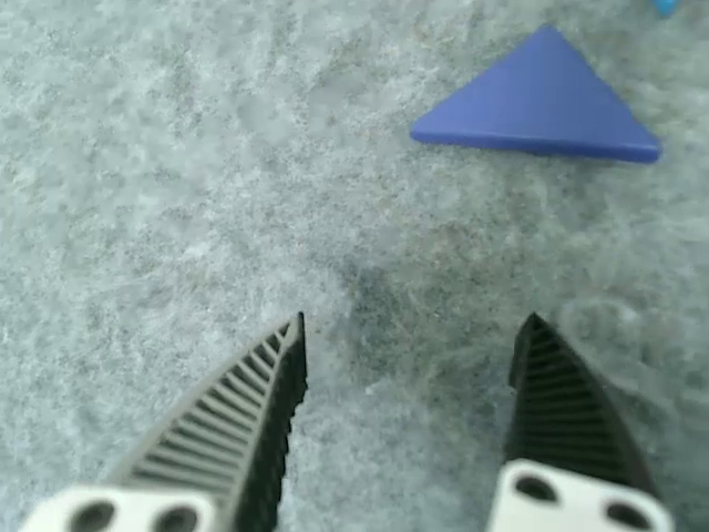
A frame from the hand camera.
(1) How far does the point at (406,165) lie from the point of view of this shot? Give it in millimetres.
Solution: Its depth is about 145 mm.
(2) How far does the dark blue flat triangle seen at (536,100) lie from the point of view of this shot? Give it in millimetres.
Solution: Its depth is about 128 mm.
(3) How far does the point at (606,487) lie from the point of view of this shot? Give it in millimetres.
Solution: Its depth is about 74 mm.
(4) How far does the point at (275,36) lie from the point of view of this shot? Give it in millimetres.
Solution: Its depth is about 163 mm.
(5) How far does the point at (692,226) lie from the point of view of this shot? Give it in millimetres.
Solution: Its depth is about 121 mm.
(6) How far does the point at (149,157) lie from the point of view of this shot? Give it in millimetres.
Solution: Its depth is about 173 mm.
